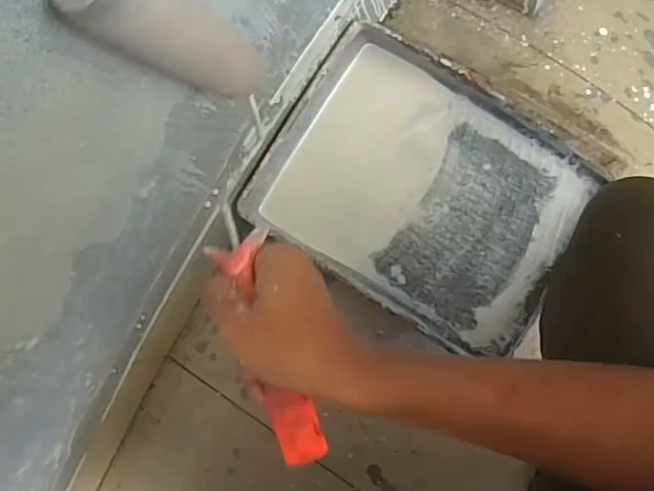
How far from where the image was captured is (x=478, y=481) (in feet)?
2.246

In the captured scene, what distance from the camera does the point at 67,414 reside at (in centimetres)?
62.3

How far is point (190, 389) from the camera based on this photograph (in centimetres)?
76.0

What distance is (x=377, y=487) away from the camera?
708 mm

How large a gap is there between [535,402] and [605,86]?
0.541m

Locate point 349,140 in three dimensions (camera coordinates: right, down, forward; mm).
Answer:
(28, -127, 717)

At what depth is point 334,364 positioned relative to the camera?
33.9 centimetres

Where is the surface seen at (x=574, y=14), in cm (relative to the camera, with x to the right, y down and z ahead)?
(31.6, -31.3, 69.6)

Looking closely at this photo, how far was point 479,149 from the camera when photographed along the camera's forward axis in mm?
689

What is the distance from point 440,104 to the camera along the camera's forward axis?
0.699 metres

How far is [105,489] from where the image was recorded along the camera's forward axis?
2.565 feet

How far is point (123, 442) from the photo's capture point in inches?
30.54

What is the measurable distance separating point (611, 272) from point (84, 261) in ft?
1.406

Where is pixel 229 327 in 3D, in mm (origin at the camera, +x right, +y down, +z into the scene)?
(-59, 49, 359)

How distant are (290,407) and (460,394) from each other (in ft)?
0.399

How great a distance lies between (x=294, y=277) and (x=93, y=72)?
207 mm
